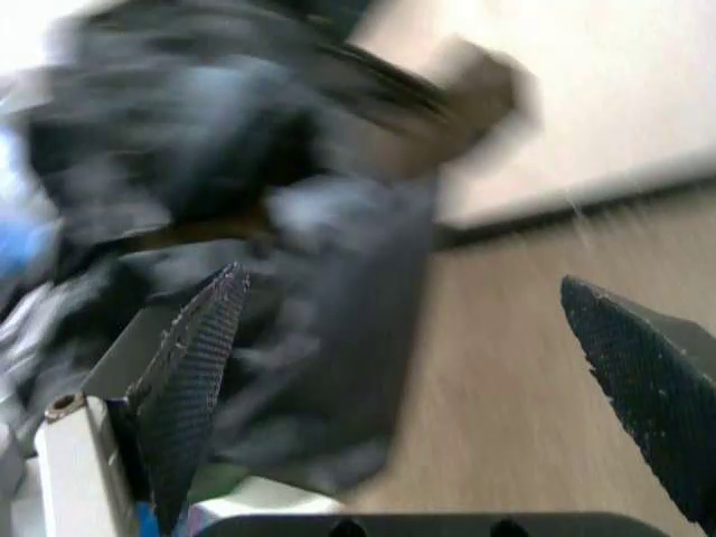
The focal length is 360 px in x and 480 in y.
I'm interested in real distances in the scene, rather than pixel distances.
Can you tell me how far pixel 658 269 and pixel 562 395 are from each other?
189 mm

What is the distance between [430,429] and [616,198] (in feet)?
1.233

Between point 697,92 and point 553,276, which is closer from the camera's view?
point 697,92

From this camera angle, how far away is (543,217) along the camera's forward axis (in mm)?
574

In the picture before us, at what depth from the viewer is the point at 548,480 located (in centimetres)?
46.2

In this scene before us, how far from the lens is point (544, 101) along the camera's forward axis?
17.75 inches

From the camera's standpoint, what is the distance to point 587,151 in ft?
1.588

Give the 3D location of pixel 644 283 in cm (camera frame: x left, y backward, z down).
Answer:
(-40.9, -50.0, 1.4)

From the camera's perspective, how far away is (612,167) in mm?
491

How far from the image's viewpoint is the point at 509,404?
0.525 m

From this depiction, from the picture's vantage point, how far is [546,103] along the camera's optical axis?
453 millimetres

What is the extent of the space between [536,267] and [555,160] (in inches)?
5.54

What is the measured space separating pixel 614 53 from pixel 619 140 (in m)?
0.102

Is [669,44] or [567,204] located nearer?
[669,44]

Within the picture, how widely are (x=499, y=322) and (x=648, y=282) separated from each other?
20.1cm

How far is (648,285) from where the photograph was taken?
49.6cm

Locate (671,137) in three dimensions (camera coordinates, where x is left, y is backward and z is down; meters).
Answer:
(-0.400, -0.448, -0.125)

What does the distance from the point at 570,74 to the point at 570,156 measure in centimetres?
10.1

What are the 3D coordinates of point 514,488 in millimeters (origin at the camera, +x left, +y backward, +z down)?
(-214, -477, 217)

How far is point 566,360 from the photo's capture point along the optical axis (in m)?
0.514
